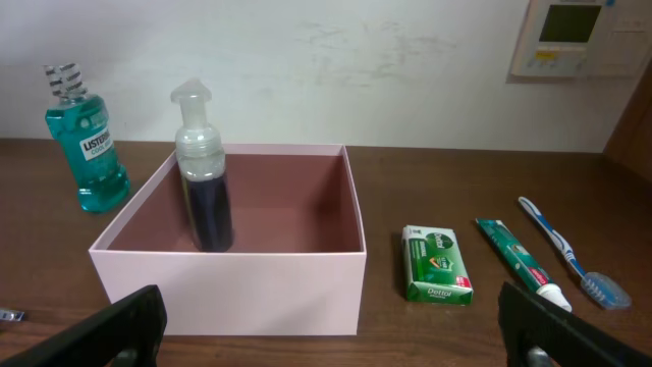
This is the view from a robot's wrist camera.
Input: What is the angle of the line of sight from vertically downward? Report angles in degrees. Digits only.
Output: 60
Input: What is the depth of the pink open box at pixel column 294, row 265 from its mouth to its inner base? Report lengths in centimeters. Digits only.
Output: 9
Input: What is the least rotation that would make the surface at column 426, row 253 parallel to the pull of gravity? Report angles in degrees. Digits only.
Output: 89
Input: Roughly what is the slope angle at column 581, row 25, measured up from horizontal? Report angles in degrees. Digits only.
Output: 86
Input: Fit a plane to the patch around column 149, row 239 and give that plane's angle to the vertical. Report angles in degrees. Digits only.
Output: 2
